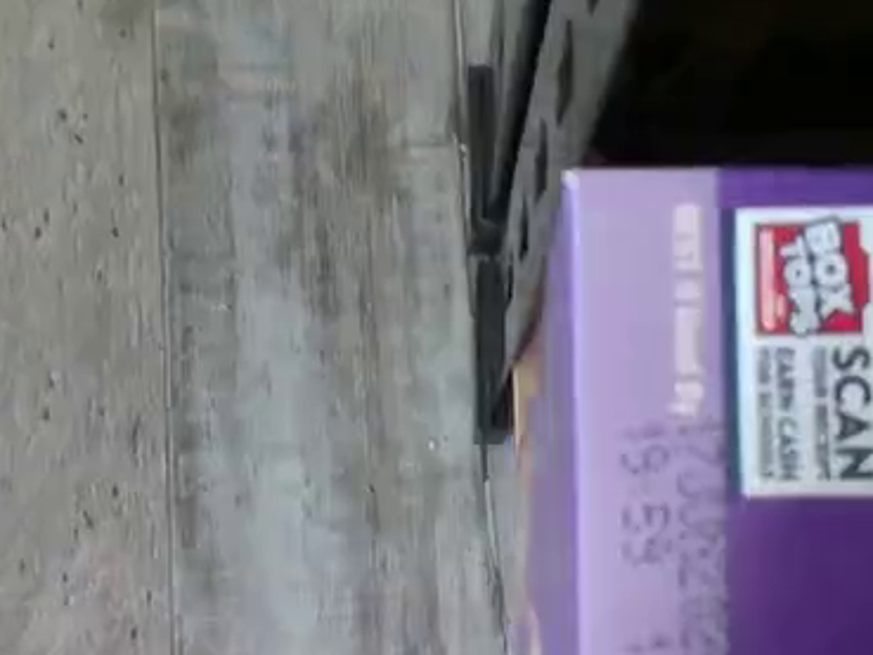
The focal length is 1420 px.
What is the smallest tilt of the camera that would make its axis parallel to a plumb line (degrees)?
14 degrees
